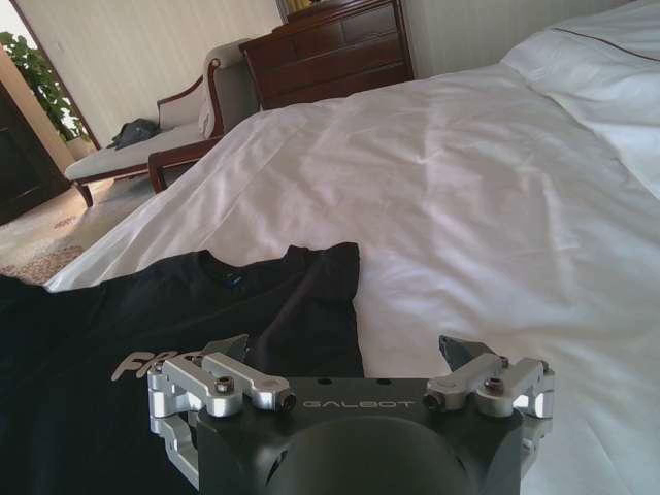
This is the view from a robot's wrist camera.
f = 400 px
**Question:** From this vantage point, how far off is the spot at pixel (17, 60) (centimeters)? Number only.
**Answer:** 434.3

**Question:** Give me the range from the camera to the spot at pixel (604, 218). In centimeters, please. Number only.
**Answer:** 47.1

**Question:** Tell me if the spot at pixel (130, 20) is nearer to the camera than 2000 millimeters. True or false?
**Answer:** false

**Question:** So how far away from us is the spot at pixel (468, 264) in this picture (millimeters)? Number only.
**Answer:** 477

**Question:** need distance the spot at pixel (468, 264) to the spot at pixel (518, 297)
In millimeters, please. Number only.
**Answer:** 77

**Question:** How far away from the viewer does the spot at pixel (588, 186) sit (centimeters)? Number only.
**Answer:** 53.3

